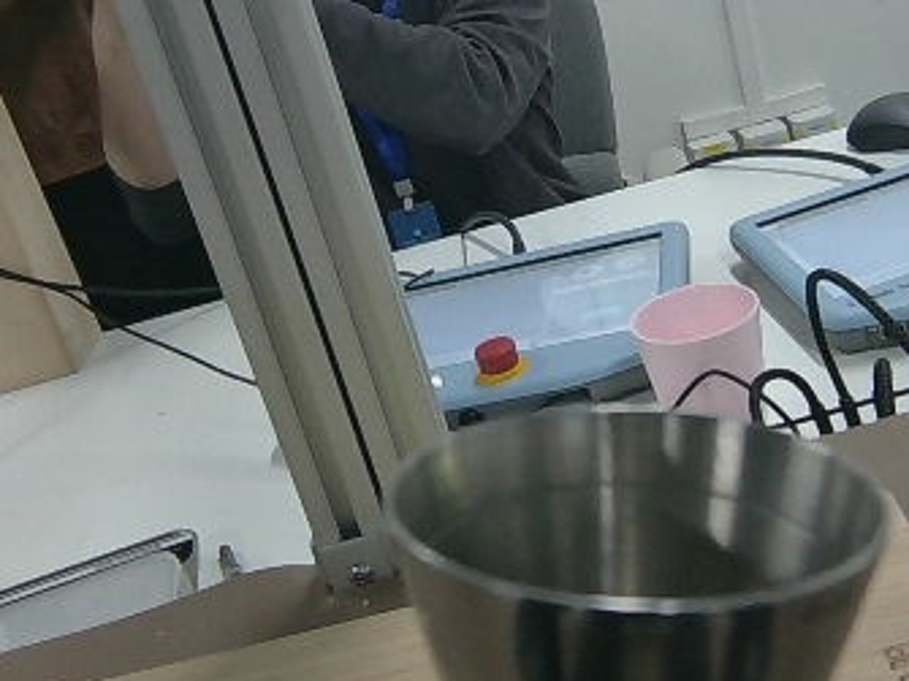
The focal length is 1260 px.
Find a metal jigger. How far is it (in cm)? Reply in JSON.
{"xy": [609, 652], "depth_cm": 10.4}
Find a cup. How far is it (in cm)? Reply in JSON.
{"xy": [693, 329], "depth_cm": 75.1}
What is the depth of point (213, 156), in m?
0.456
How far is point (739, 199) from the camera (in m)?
1.096
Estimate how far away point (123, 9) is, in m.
0.434
